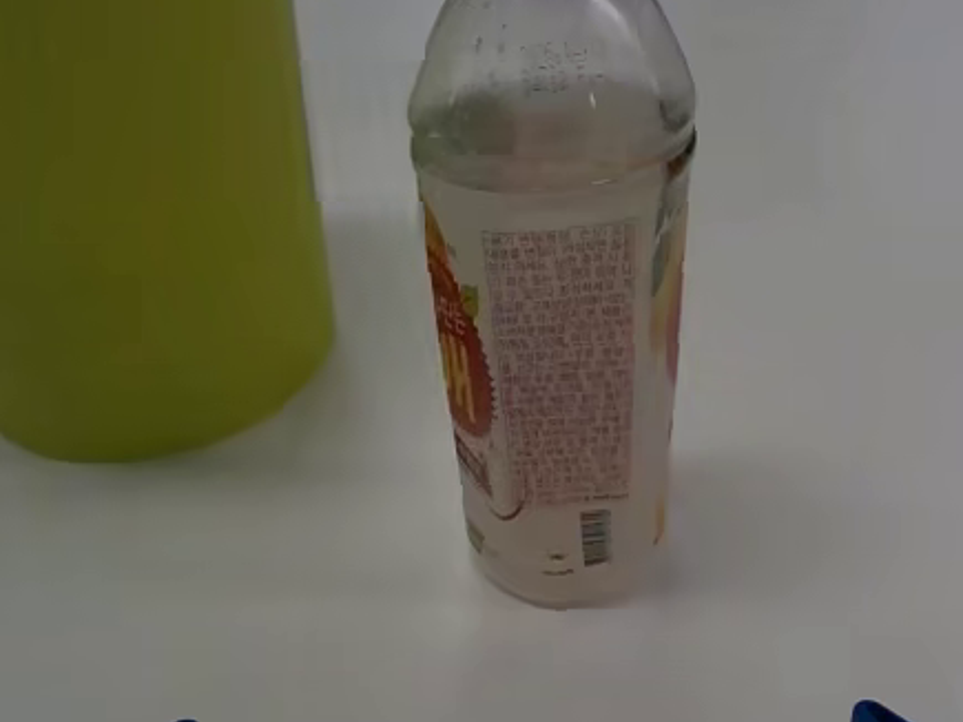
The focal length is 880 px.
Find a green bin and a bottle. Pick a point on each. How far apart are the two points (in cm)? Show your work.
Green bin: pixel (149, 129), depth ≈ 26.6 cm
Bottle: pixel (563, 284), depth ≈ 20.2 cm
Difference in the image plane ≈ 14.0 cm
Depth difference = 26.6 - 20.2 = 6.4 cm
Distance = sqrt(difference in the image plane^2 + depth difference^2) = sqrt(14.0^2 + 6.4^2) = 15.4 cm
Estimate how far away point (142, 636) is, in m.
0.279
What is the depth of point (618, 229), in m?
0.193
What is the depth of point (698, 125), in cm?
53.3
